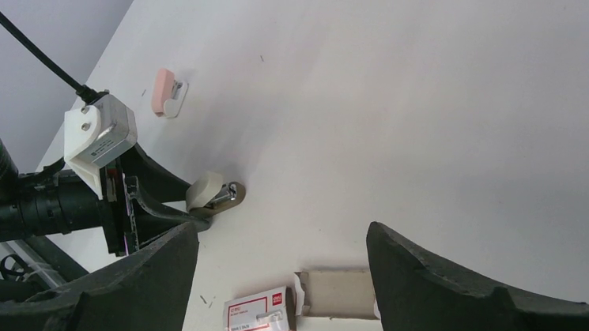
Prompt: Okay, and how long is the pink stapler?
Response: ~6 cm.

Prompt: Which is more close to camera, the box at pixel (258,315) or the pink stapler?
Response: The box.

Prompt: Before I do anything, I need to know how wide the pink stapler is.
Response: ~4 cm.

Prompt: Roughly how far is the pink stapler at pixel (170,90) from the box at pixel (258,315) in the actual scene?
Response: ~34 cm.

